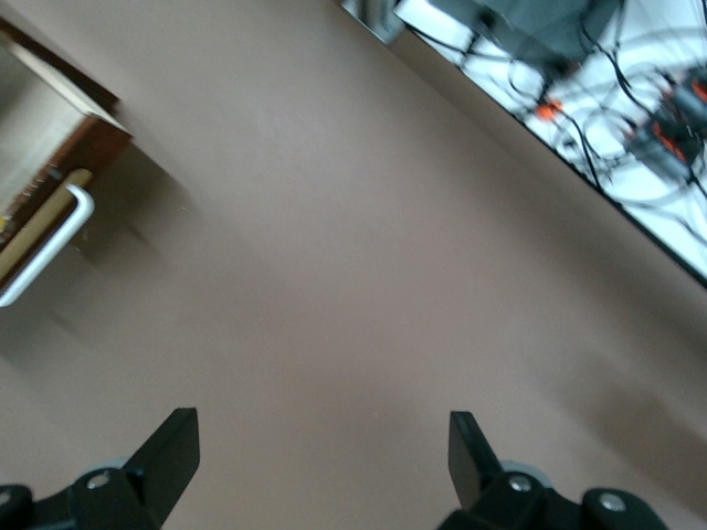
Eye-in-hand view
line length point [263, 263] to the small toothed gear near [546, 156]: Small toothed gear not visible
